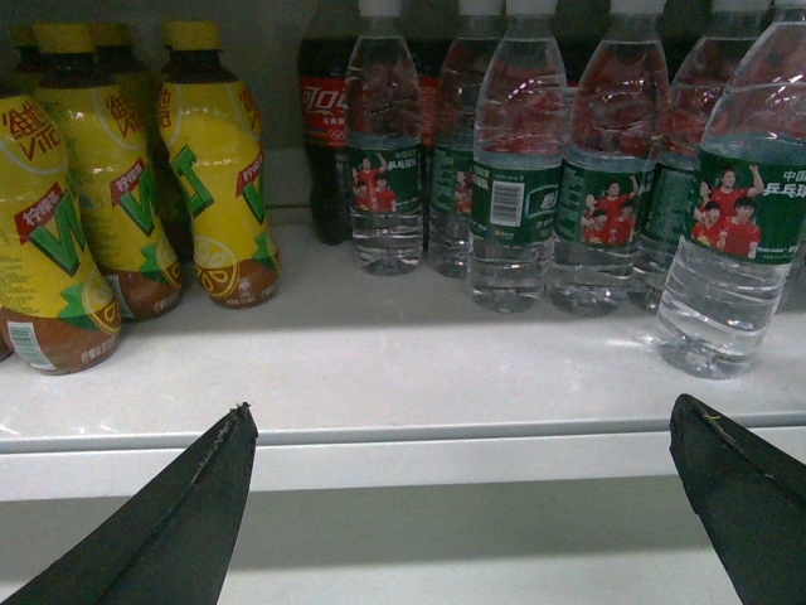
tool tip to the dark cola bottle at x=321, y=125 - 408 millimeters.
